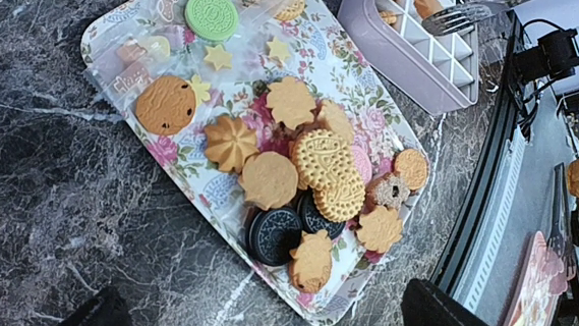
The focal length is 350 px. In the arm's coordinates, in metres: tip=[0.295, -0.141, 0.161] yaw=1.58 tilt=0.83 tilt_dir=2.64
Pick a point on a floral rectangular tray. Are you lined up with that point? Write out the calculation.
Floral rectangular tray: at (366, 89)
Going straight down, the gripper lands at: (163, 256)
Offset right in the picture ≈ 0.190 m
Offset up in the picture ≈ 0.148 m
Picture right, in the arm's axes = (cos(yaw), sin(yaw)) = (cos(1.58), sin(1.58)) = (-0.009, 1.000)
Picture up, in the arm's axes = (-sin(yaw), cos(yaw)) = (-1.000, -0.009)
Move = offset right × picture right + offset up × picture up = 0.190 × (-0.009, 1.000) + 0.148 × (-1.000, -0.009) = (-0.150, 0.189) m
Target = tip + move = (0.295, -0.141) + (-0.150, 0.189) = (0.145, 0.048) m
Distance to move = √((-0.150)² + 0.189²) = 0.241 m
Lined up (within 0.02 m)? 0.241 ≥ 0.02, so no
